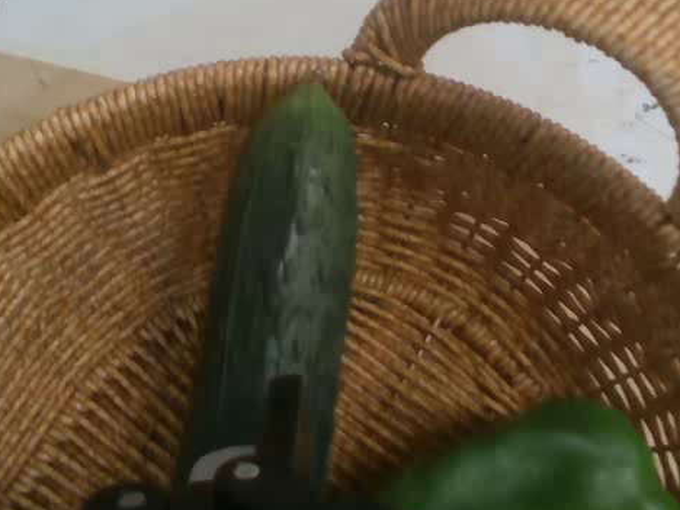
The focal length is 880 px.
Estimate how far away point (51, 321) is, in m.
0.28
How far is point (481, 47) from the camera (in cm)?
32.9
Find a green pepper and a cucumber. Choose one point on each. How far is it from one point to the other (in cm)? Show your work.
Green pepper: at (551, 472), depth ≈ 21.9 cm
Cucumber: at (291, 249), depth ≈ 21.2 cm
Gap in the image plane ≈ 8.5 cm
Depth gap = 21.9 - 21.2 = 0.7 cm
Total distance = √(gap in the image plane² + depth gap²) = √(8.5² + 0.7²) = 8.5 cm
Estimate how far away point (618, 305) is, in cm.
27.3
